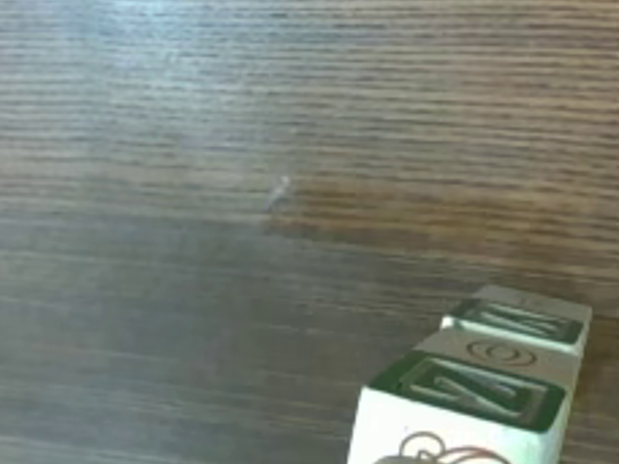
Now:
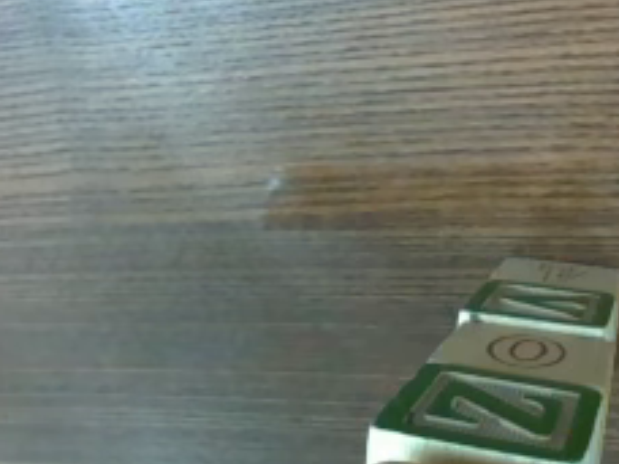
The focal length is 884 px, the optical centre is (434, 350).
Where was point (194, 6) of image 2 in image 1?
[225, 22]
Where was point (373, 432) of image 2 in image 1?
[362, 401]
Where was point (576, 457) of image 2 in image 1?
[541, 429]
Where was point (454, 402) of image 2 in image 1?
[437, 380]
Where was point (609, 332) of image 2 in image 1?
[576, 350]
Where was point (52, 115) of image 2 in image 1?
[76, 105]
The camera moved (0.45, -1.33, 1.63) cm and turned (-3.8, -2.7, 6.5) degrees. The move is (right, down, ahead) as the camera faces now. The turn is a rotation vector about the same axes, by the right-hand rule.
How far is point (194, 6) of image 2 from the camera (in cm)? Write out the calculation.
In image 1: (225, 22)
Lens distortion: small
Corrected for the turn = (225, 22) rotated by (3.8, 2.7, -6.5) degrees = (224, -18)
Disparity in x = 224 - 194 = 30 px
Pixels from centre = 224 - 434 = -210 px
Depth = (focal length * move right - pixels from centre * move ahead) / disparity = (884 * 0.45 - (-210) * 1.63) / 30 = (397.8 - (-342.3)) / 30 = 740.1 / 30 = 24.7 cm
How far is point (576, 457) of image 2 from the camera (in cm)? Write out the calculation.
In image 1: (541, 429)
Lens distortion: small
Corrected for the turn = (541, 429) rotated by (3.8, 2.7, -6.5) degrees = (588, 356)
Disparity in y = 356 - 457 = -101 px
Pixels from centre = 356 - 350 = 6 px
Depth = (focal length * move down - pixels from centre * move ahead) / disparity = (884 * (-1.33) - 6 * 1.63) / (-101) = (-1175.72 - 9.78) / (-101) = -1185.5 / (-101) = 11.7 cm
